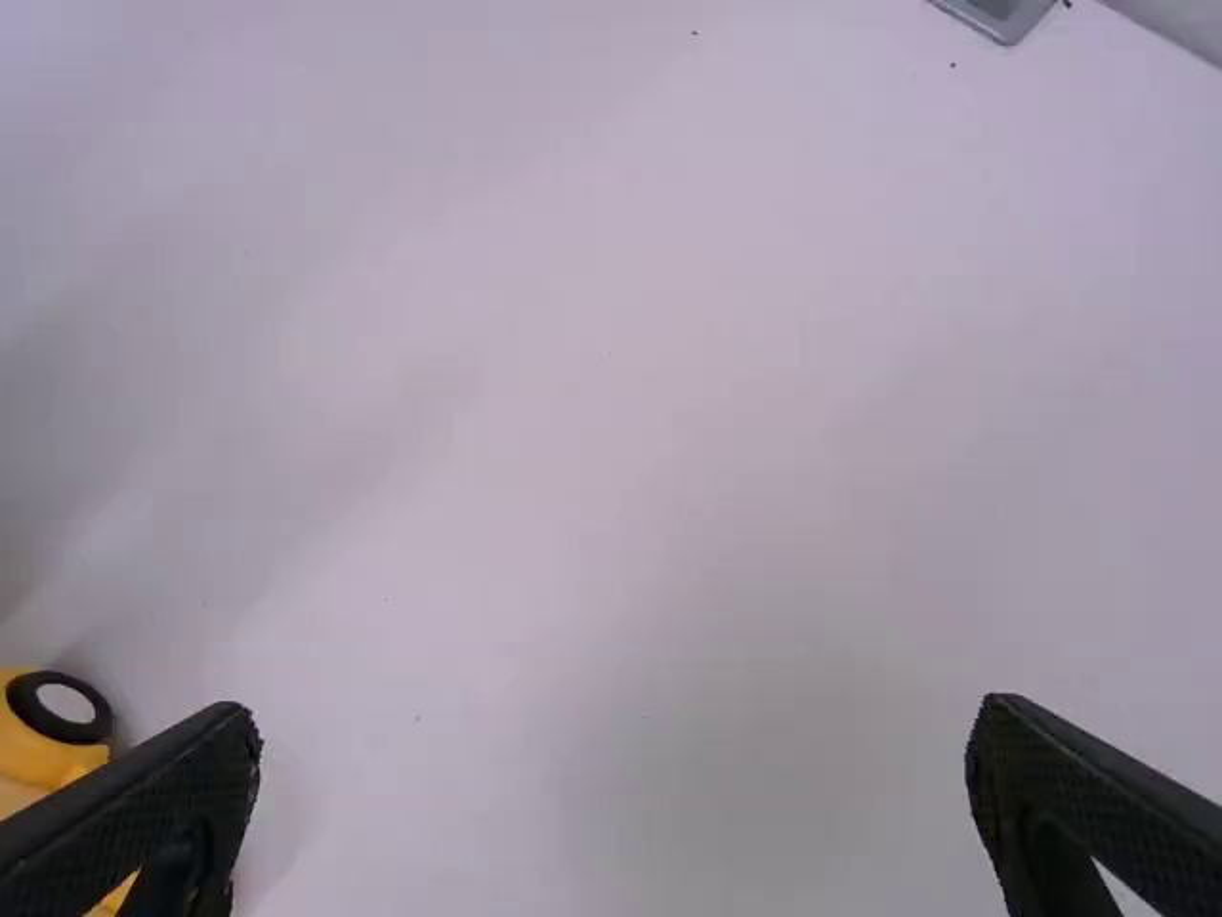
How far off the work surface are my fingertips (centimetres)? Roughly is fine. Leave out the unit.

12

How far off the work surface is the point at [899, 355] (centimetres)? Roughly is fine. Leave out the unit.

0

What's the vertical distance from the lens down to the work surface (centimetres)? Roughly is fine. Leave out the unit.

22

